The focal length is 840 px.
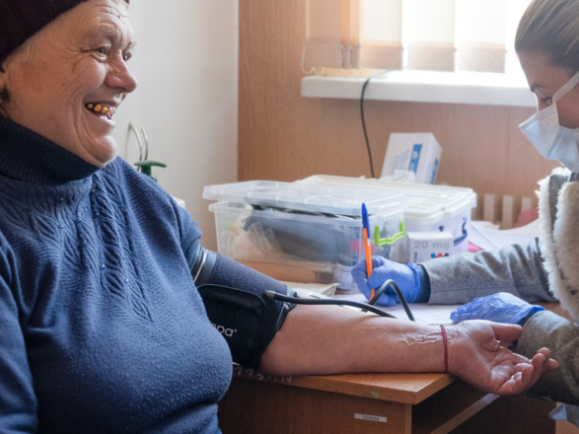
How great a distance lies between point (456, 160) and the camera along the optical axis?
8.08ft

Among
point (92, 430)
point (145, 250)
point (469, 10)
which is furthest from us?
point (469, 10)

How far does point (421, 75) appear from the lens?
8.26 ft

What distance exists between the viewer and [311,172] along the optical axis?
270cm

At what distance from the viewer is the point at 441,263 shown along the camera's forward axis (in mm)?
1683

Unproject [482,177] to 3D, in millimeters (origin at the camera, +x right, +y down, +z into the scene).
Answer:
(570, -119, 2434)

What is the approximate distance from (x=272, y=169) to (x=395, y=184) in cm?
73

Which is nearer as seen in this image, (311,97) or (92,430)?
(92,430)

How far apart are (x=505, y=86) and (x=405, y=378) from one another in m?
1.26

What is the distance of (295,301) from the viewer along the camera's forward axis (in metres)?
1.38

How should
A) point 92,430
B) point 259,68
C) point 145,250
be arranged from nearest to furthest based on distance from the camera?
point 92,430 < point 145,250 < point 259,68

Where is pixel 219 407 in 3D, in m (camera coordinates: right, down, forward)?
(-0.12, 0.33, 1.46)

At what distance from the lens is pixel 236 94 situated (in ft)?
9.05

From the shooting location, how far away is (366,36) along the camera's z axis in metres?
2.45

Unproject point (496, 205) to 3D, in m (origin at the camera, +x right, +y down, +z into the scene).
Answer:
(0.61, -0.03, 2.42)

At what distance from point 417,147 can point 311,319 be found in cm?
112

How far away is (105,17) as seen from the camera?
3.63 ft

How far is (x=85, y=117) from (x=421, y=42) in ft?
4.80

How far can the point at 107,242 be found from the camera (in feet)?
3.70

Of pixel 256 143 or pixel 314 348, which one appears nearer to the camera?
pixel 314 348

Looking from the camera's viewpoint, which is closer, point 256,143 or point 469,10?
point 469,10

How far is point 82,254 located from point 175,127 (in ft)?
4.60

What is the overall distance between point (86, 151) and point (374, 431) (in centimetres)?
59
